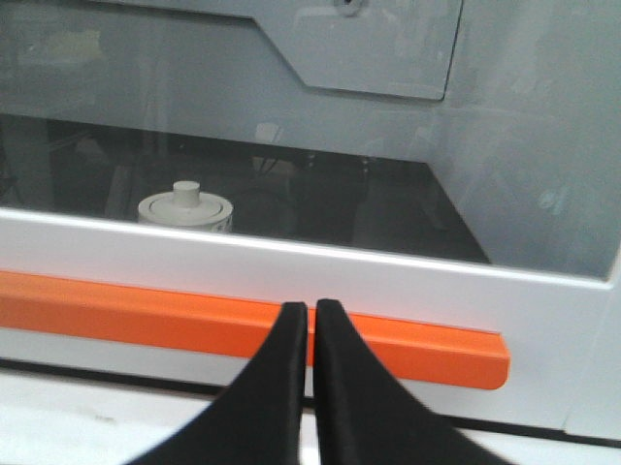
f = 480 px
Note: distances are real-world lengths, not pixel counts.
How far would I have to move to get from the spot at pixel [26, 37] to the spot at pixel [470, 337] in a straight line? I'd say 102.2 cm.
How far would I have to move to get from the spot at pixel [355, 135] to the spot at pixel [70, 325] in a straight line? I'd say 74.1 cm.
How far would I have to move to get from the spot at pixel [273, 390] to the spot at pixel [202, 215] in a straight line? I'd say 33.6 cm.
